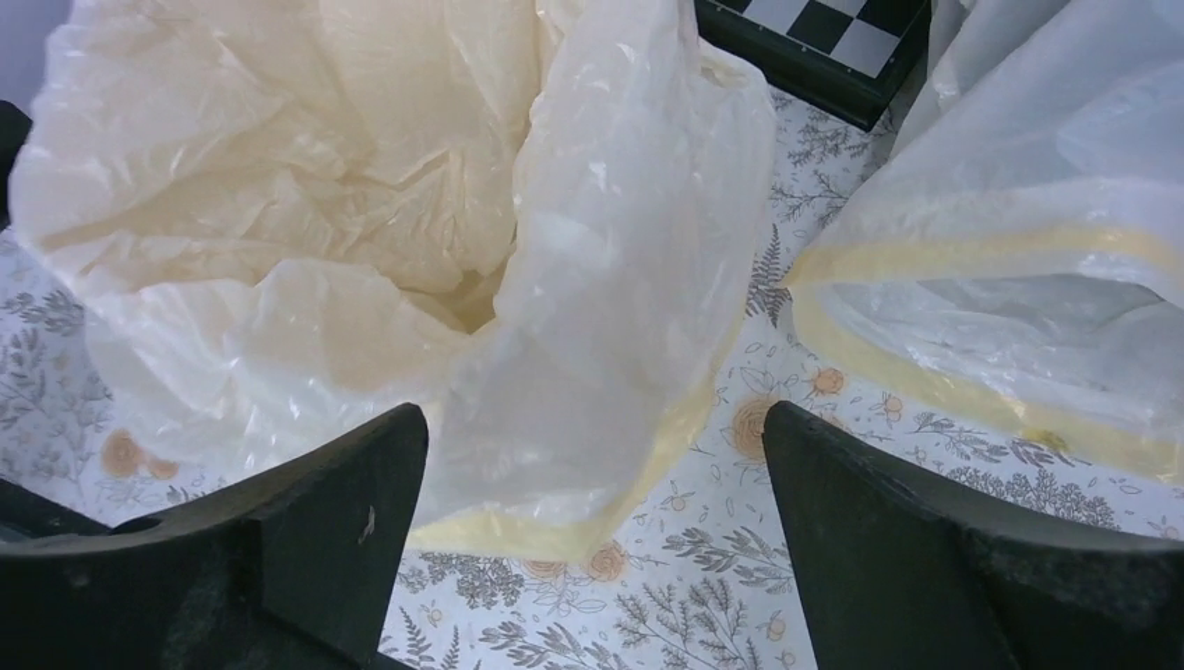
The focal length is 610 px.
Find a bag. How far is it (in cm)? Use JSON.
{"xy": [376, 203], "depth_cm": 36.5}
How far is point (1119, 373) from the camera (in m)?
0.382
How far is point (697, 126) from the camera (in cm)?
21.4
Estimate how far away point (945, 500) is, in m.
0.084
